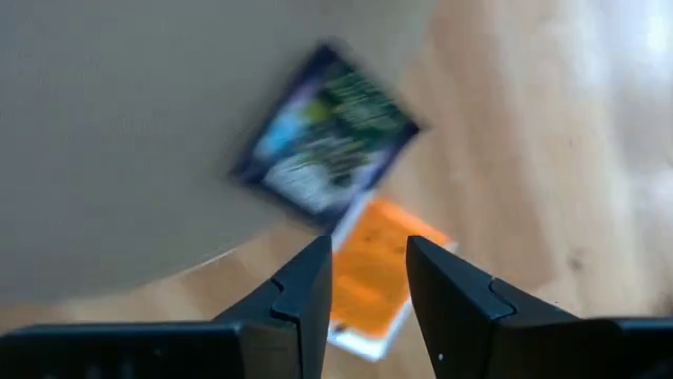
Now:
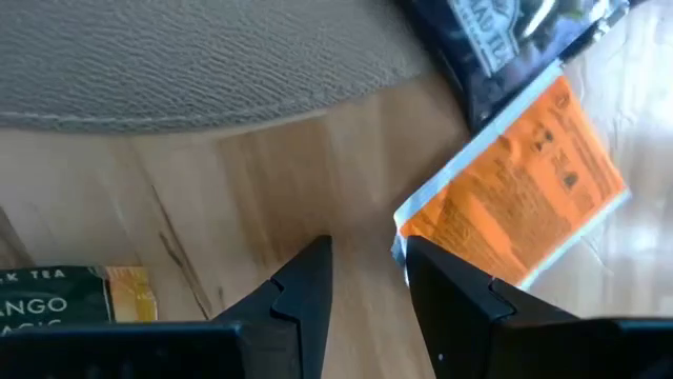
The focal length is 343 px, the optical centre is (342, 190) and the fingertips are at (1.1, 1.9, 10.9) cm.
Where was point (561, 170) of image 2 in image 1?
[392, 246]
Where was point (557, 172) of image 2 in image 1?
[390, 248]
